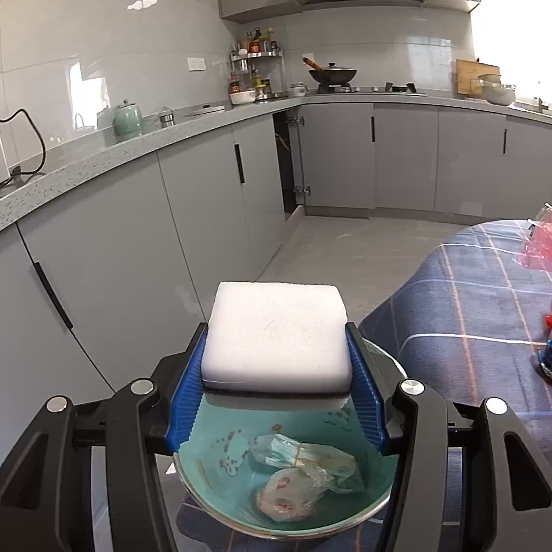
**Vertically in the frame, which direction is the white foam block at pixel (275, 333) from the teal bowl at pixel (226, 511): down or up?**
up

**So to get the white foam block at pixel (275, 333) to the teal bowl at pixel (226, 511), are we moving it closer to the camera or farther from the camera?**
farther

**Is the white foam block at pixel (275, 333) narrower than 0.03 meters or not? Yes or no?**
no

